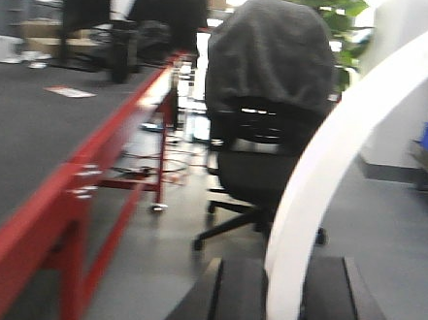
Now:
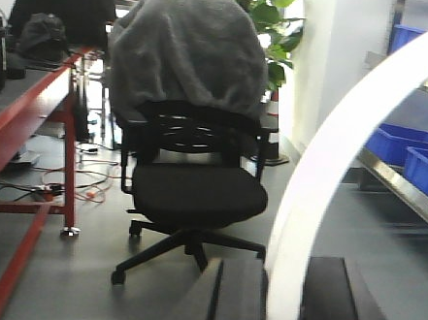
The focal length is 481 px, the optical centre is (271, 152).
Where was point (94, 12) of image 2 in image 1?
[190, 20]
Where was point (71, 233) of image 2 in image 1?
[158, 208]
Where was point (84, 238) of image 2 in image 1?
[169, 213]
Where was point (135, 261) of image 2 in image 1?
[211, 233]
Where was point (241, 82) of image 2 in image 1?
[312, 82]
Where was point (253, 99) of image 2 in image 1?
[322, 97]
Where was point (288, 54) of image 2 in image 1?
[355, 60]
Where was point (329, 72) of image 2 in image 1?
hidden
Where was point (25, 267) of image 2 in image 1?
[125, 230]
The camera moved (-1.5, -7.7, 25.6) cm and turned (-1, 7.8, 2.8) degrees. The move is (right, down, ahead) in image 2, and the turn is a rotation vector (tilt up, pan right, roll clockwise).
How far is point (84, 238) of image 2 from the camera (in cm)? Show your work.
Same point in image 1: (169, 213)
Lens distortion: small
Without the rotation = (169, 213) rotated by (1, -7.8, -2.8) degrees = (101, 213)
Disparity in y = 213 − 238 = -25 px
Pixels from centre = 213 − 152 = 61 px
Depth = (focal length × move down − pixels from centre × move ahead) ÷ disparity = (481 × (-7.7) − 61 × 25.6) ÷ (-25) = (-3703.7 − 1561.6) ÷ (-25) = -5265.3 ÷ (-25) = 210.6 cm
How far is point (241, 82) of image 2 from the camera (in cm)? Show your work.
Same point in image 1: (312, 82)
Lens distortion: small
Without the rotation = (312, 82) rotated by (1, -7.8, -2.8) degrees = (243, 73)
Disparity in y = 73 − 82 = -9 px, too small to triangulate
Depth ≈ 198.8 cm
